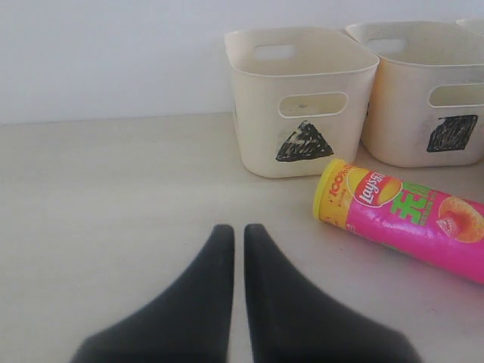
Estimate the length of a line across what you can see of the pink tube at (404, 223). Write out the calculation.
Physical size ~ 6.1 cm
Endpoints: (395, 248), (419, 185)
Size in the image = sqrt((419 - 395)**2 + (248 - 185)**2) = 67 px
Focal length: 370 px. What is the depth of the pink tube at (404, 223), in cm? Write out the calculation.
Depth = focal length * physical size / size in the image = 370 * 6.1 / 67 = 33.7 cm
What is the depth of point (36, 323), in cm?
31.6
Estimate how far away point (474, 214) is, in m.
0.307
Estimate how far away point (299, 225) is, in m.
0.411
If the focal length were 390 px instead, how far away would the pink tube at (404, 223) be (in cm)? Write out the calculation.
Depth = focal length * physical size / size in the image = 390 * 6.1 / 67 = 35.5 cm
